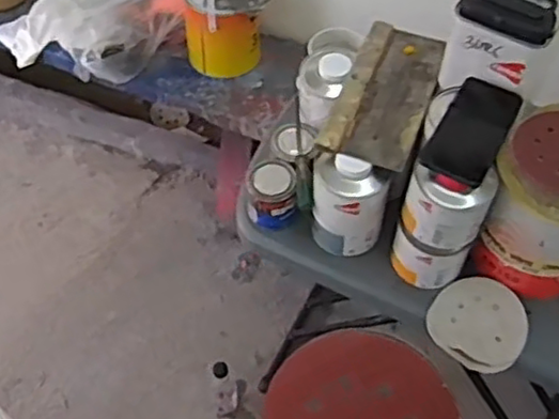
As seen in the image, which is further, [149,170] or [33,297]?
[149,170]

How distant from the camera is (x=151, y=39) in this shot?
1.579m

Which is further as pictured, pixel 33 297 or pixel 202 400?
pixel 33 297

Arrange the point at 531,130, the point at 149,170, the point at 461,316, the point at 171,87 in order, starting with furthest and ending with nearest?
1. the point at 149,170
2. the point at 171,87
3. the point at 461,316
4. the point at 531,130

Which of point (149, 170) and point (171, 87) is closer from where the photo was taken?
point (171, 87)

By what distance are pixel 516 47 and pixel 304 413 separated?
0.594 meters

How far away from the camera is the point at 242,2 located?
1.485 m

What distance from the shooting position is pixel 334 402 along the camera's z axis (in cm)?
45.2

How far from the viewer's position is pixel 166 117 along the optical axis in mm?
2126

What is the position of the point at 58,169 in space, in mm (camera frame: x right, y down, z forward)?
(-610, -111, 1988)

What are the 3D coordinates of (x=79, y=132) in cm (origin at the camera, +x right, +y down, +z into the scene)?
(-56.8, -22.1, 204.7)

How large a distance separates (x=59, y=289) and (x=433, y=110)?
3.778 feet

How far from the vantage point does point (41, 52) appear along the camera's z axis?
1.652 metres

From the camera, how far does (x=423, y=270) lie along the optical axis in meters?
0.976

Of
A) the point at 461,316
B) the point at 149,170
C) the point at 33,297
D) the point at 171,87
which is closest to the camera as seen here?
the point at 461,316

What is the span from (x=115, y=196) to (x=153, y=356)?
0.479m

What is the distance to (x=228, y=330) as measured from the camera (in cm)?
170.7

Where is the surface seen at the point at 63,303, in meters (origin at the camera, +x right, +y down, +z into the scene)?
(-0.520, 0.225, 1.742)

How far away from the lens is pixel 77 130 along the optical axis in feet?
6.737

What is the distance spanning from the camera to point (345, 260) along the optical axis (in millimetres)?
1021

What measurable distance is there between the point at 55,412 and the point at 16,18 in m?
0.922

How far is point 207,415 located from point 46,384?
38.2 centimetres

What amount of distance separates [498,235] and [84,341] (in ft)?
3.622
